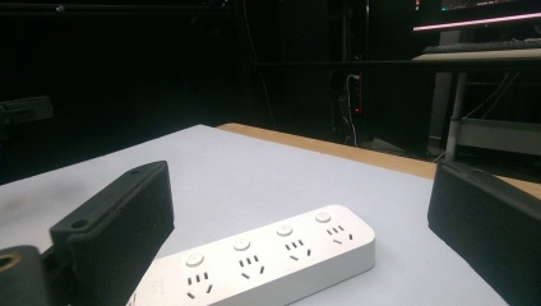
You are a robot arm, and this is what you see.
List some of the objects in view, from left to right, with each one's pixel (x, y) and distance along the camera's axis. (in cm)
- white power strip: [286, 262], 22.9 cm
- black keyboard: [513, 43], 109.2 cm

